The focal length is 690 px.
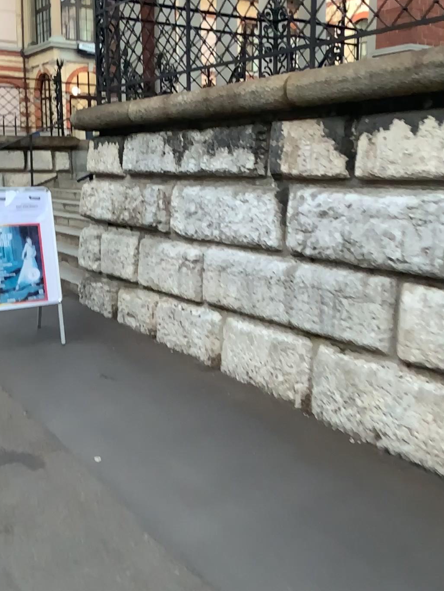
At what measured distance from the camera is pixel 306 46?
386 centimetres

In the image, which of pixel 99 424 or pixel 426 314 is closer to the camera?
pixel 426 314

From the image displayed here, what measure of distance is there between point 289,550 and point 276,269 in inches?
73.4

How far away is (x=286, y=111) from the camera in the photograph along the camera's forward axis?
398 cm

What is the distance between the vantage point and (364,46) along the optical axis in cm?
345

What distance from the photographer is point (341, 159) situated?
365 centimetres

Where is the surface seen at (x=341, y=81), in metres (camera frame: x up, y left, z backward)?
(1.07, -0.60, -3.39)

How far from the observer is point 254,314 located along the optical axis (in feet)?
14.1

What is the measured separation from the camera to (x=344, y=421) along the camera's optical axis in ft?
12.1

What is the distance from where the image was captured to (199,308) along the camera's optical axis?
4.81 metres

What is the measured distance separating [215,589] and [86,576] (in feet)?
1.50

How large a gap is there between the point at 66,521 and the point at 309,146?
7.63 ft

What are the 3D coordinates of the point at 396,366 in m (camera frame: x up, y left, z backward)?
(-0.35, -0.86, -3.39)

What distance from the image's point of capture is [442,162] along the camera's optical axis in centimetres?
308

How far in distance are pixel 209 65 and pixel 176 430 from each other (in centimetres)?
248

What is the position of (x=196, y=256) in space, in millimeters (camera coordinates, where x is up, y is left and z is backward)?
(276, 182, -4818)

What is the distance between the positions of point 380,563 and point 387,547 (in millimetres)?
109

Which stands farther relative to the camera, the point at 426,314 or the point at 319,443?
the point at 319,443

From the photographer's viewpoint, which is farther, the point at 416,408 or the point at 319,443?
the point at 319,443

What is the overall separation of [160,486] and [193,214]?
2.25 meters

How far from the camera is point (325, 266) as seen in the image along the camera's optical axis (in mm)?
3749
